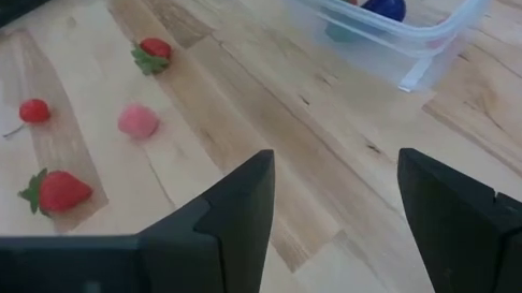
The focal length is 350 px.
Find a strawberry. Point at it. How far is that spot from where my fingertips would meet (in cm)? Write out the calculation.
Where the fingertips would meet: pixel (338, 161), depth ≈ 10.9 cm
Strawberry: pixel (56, 192), depth ≈ 28.0 cm
Ahead = object depth − fingertip depth = 28.0 − 10.9 = 17.1 cm
Right of the fingertips ≈ -21.1 cm
Down from the fingertips ≈ 5.5 cm
Distance = √(ahead² + right² + down²) = √(17.1² + (-21.1)² + 5.5²) = 27.7 cm
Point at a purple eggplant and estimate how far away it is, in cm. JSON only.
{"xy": [385, 3], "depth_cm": 30.9}
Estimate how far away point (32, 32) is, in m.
0.48
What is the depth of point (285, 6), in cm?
39.8
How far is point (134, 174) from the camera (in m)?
0.30
